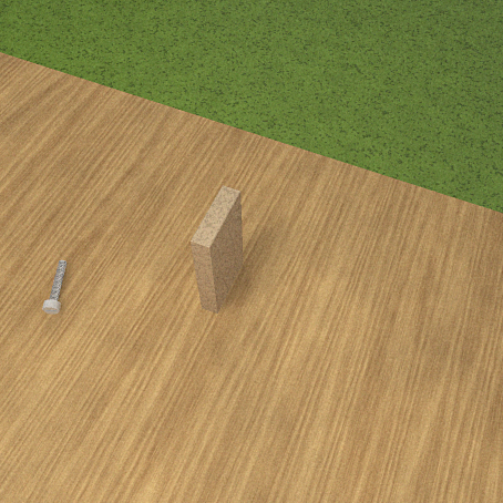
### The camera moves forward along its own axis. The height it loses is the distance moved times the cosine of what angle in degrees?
33 deg

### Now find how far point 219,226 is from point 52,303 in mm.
187 mm

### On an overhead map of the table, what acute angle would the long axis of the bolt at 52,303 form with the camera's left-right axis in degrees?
89 deg

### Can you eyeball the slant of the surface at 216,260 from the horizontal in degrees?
90 deg

